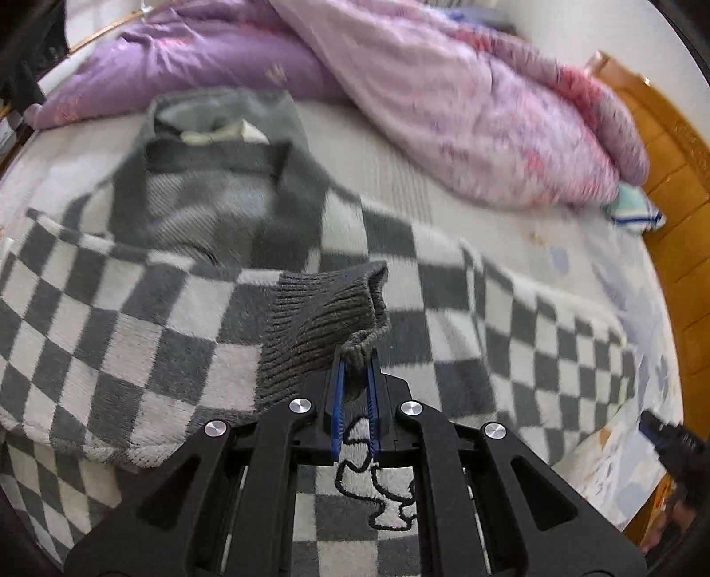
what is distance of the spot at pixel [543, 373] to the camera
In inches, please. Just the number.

9.2

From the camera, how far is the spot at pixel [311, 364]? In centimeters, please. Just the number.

13.6

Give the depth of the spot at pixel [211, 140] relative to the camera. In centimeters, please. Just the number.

20.1

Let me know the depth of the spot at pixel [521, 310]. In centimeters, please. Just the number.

26.1

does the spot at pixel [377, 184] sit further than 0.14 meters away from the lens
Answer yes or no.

Yes.

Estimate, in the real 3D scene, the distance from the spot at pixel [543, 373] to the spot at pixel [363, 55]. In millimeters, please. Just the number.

466

